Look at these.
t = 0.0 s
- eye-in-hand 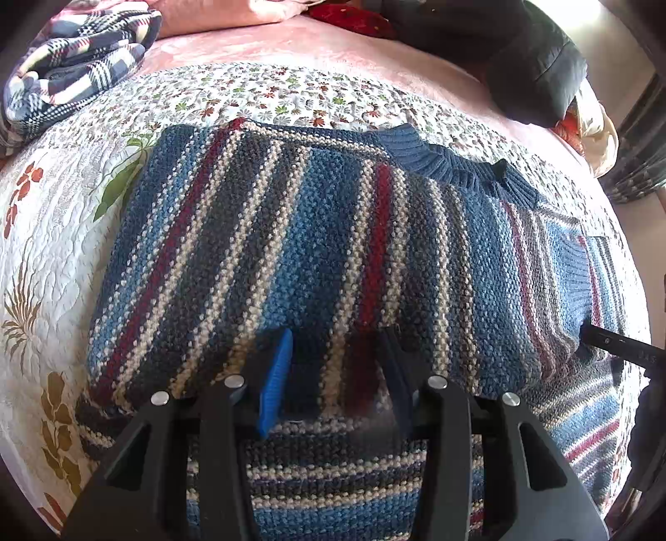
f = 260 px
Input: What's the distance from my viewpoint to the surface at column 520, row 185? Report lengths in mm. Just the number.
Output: 203
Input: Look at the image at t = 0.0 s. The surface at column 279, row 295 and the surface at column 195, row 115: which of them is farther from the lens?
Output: surface at column 195, row 115
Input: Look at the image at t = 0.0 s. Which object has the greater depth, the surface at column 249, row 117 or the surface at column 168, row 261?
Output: surface at column 249, row 117
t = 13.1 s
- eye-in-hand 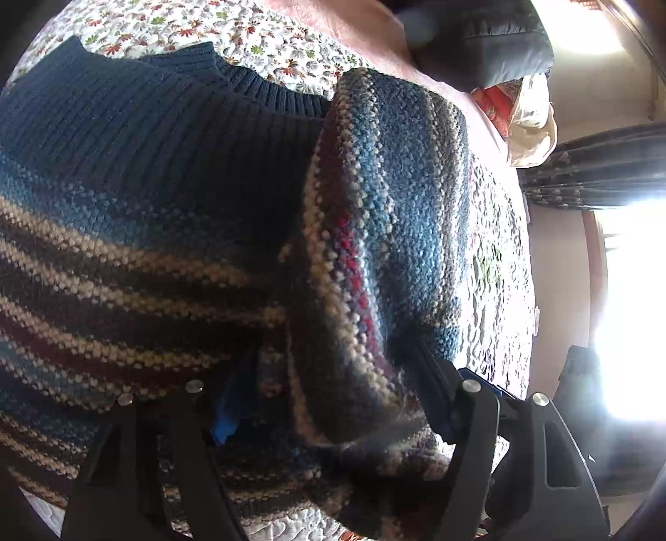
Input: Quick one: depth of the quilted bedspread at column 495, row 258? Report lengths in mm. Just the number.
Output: 338
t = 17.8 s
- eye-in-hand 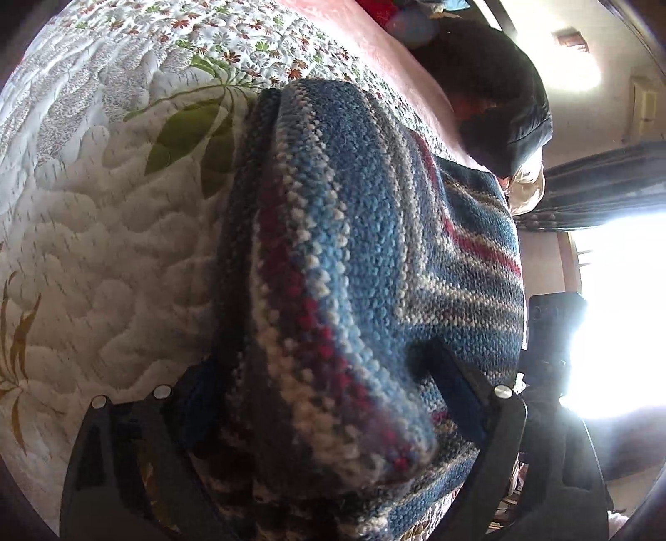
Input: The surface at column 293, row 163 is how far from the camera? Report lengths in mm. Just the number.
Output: 80
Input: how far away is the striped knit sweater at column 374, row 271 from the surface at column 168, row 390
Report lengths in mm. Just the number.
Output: 83
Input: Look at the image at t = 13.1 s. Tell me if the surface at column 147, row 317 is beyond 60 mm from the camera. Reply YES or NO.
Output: YES.
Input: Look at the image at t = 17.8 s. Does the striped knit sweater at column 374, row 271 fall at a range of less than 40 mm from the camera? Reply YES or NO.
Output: NO.
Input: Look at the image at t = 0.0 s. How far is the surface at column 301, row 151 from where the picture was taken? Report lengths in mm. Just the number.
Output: 144
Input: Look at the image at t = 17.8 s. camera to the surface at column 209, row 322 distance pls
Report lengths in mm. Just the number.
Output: 93
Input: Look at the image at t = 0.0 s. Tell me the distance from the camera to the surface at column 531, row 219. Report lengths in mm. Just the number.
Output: 162
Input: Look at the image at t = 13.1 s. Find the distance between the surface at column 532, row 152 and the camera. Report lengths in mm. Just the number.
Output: 413
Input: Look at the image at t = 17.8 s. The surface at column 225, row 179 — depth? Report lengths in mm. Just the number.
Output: 103
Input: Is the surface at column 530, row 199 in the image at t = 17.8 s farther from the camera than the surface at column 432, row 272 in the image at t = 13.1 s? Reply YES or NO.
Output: YES.
